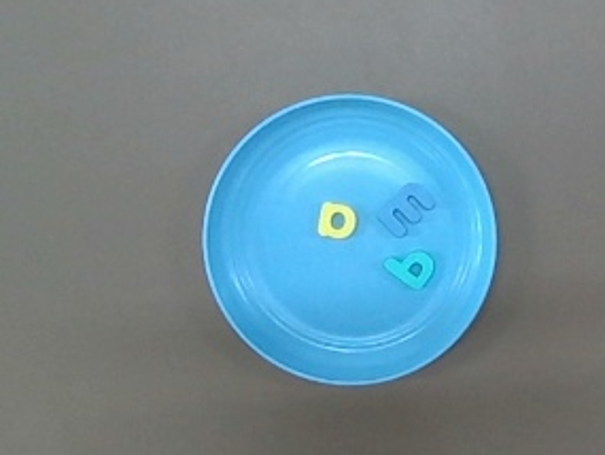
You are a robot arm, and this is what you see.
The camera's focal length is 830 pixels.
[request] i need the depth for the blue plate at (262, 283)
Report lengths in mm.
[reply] 584 mm
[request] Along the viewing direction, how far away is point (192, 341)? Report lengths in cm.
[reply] 60.8 cm
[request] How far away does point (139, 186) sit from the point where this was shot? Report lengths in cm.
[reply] 59.9 cm
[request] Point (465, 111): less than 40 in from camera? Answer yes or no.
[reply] yes
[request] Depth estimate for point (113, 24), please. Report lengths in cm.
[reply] 58.8 cm
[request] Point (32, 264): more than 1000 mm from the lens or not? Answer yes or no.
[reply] no
